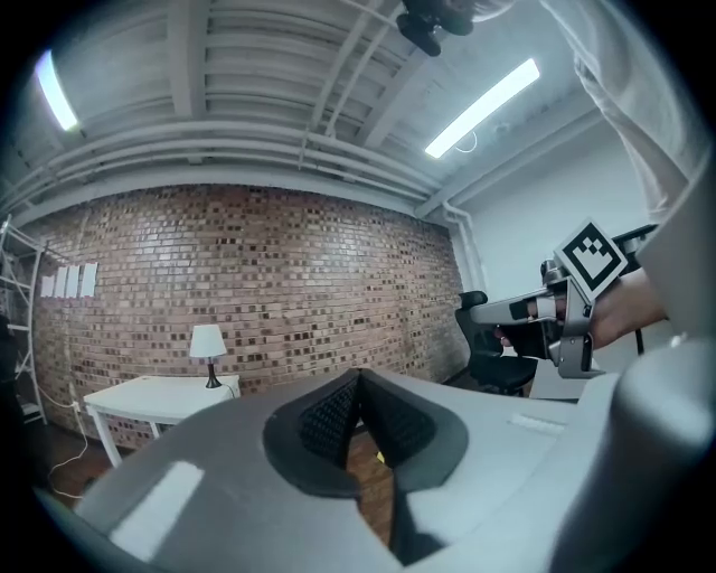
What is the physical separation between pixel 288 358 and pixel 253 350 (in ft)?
0.864

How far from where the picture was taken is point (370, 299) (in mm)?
1633

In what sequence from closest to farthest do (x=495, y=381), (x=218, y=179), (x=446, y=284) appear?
(x=495, y=381)
(x=218, y=179)
(x=446, y=284)

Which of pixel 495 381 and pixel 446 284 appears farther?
pixel 446 284

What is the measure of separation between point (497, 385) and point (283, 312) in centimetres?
183.7

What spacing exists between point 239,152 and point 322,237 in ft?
3.611

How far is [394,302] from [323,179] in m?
1.578

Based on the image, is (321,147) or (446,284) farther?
(446,284)

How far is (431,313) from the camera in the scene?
1999 millimetres

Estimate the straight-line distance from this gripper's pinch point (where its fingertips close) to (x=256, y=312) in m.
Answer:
1.286

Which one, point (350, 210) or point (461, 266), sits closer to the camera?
point (350, 210)

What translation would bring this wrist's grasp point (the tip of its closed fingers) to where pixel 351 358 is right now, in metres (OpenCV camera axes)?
(-0.054, 0.572, 1.300)

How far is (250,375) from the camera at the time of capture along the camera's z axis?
1019mm

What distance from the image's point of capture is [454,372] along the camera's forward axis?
79.22 inches

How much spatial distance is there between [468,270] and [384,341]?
1960mm

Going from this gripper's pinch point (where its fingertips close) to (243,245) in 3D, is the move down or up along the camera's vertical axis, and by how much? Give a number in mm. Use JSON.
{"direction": "up", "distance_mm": 388}

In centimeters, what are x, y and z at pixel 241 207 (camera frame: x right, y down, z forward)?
(-101.2, -69.7, 122.7)

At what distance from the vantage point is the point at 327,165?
1.549 meters

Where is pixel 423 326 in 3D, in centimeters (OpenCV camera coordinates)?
(78.4, 46.2, 189.4)

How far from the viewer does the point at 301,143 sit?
4.244ft

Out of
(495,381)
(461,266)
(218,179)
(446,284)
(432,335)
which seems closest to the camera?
(495,381)

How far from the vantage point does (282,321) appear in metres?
1.220

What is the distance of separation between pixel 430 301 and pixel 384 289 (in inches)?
28.61

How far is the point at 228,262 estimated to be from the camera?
1.112 meters

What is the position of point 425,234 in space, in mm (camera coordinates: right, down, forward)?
(1011, -780, 2332)

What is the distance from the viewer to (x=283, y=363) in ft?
3.782

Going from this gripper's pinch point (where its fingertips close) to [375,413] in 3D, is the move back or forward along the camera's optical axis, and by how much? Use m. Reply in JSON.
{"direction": "back", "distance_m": 0.024}
